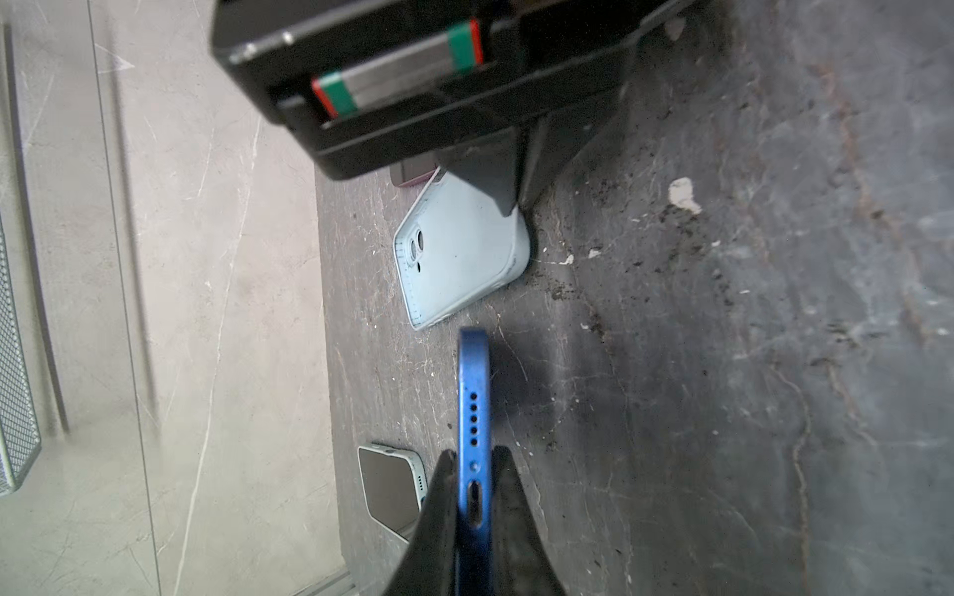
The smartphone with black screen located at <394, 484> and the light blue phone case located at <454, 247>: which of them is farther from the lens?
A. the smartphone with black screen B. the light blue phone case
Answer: A. the smartphone with black screen
